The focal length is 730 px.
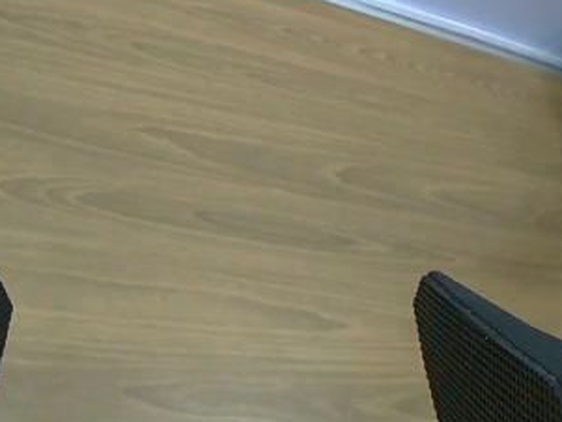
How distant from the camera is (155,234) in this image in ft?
1.82

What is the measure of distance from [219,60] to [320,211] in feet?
0.56

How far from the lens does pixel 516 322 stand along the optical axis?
116 mm

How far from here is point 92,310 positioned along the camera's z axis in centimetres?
50.2

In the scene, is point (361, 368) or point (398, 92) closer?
point (361, 368)

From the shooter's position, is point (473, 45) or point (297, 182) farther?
point (473, 45)

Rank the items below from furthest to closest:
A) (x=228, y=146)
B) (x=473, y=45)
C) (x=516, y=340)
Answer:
(x=473, y=45), (x=228, y=146), (x=516, y=340)

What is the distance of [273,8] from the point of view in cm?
75.5

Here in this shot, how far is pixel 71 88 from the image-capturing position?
587 millimetres

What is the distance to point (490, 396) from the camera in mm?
111

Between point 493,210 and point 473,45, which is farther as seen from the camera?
point 473,45

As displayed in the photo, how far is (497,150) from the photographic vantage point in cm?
81.4

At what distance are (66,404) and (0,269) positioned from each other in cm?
10.2

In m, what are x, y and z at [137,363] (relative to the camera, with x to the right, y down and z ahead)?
(-0.099, 0.105, 0.499)

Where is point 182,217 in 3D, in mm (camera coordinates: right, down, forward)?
(-79, 5, 575)

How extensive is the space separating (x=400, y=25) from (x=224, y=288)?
1.421ft

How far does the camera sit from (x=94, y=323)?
498 mm

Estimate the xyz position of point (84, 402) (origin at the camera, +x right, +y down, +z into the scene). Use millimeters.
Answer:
(-128, 124, 469)

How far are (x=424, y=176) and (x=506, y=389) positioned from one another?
2.112ft

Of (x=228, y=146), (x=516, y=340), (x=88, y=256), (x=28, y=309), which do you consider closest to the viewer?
(x=516, y=340)

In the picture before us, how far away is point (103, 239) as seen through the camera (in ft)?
1.75

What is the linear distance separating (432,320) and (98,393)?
1.240 ft

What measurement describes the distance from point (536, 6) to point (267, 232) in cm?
51.4
